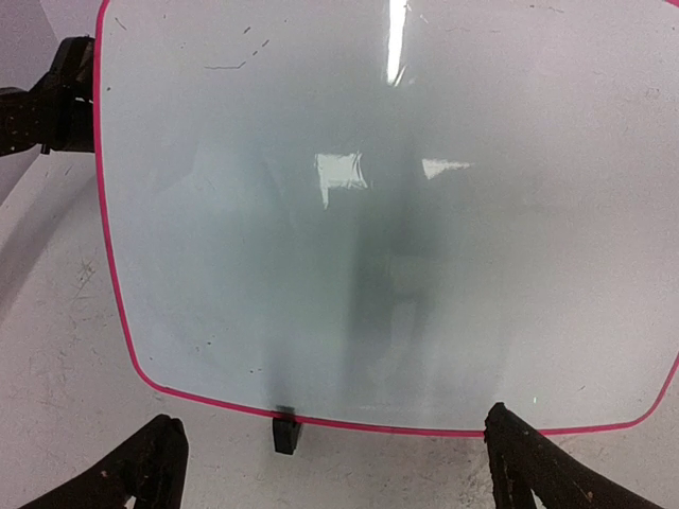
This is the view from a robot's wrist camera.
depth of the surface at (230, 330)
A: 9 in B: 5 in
A
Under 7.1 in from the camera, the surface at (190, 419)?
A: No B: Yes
A
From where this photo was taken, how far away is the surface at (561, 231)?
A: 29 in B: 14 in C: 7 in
C
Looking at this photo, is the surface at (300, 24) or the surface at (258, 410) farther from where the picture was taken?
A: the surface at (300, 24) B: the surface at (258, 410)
B
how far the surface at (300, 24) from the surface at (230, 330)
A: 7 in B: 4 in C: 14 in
A
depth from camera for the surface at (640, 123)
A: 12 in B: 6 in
B
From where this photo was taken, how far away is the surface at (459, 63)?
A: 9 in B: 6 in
B
